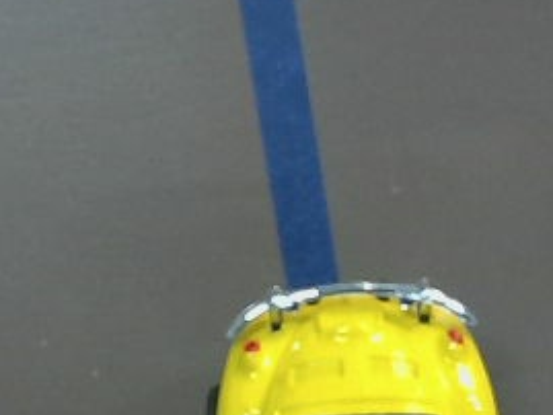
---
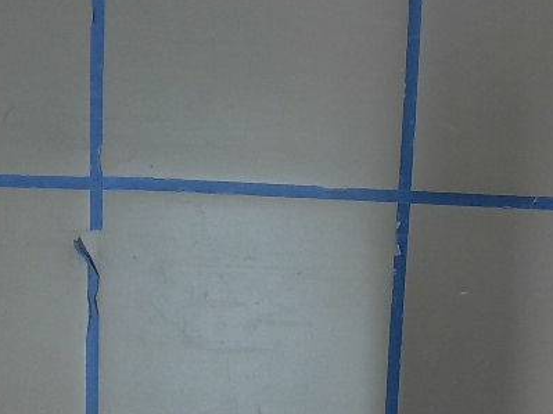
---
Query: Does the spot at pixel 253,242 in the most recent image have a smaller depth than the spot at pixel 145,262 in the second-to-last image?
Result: no
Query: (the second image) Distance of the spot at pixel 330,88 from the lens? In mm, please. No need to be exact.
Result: about 490 millimetres
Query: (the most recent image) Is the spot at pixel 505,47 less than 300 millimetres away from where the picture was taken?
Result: no
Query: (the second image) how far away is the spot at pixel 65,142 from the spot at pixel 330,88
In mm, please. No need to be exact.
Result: about 211 millimetres
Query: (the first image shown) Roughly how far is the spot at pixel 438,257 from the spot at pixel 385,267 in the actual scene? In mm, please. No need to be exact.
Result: about 10 millimetres
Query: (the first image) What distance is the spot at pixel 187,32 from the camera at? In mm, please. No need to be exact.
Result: about 182 millimetres
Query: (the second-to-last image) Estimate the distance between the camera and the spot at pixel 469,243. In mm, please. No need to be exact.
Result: about 181 millimetres
